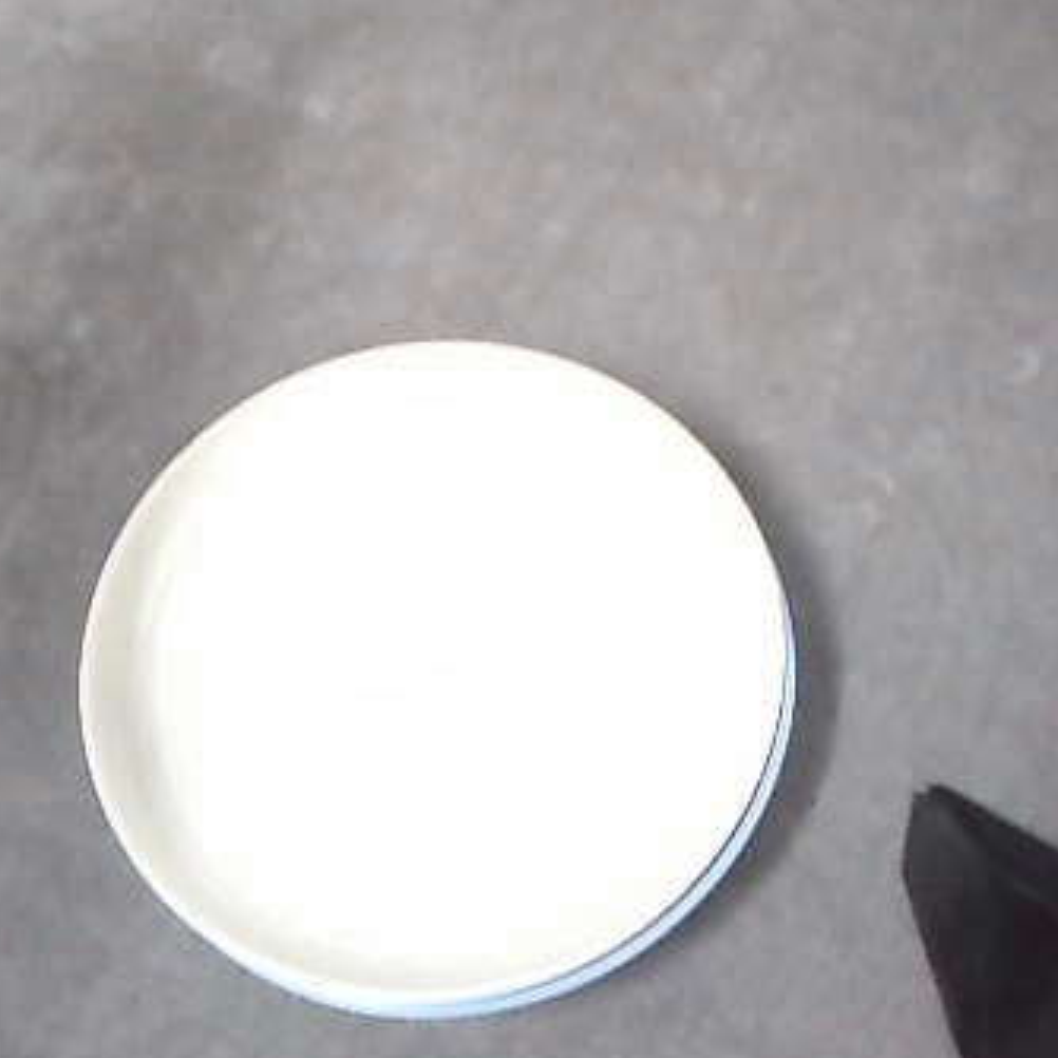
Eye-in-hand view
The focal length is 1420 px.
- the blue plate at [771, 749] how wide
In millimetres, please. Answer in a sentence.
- Measured across, the blue plate at [771, 749] comes to 211 millimetres.
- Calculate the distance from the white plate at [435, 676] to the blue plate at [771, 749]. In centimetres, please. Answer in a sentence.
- The blue plate at [771, 749] lies at a distance from the white plate at [435, 676] of about 10.2 centimetres.
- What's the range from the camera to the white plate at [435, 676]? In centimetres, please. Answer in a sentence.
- From the lens, the white plate at [435, 676] is about 43.3 centimetres away.
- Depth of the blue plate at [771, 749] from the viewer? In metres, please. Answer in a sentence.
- Along the camera's viewing axis, the blue plate at [771, 749] is 0.385 metres out.
